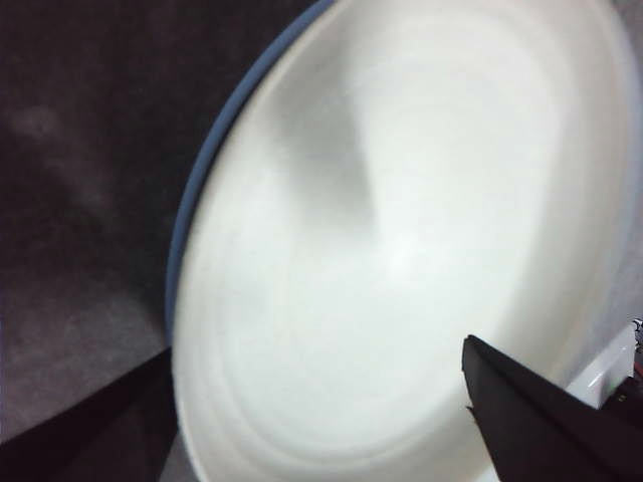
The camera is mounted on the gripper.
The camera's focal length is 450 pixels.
* **deeper of the spot at pixel 100,260 and the white plate at 402,252:** The white plate at 402,252.
* **depth reading for the spot at pixel 74,109:** 11.3 centimetres.
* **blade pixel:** Not visible.
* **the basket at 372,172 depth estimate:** Not visible.
* **pixel of the blue plate:** 195,181
* **the spot at pixel 480,446 depth estimate:** 21.1 centimetres.
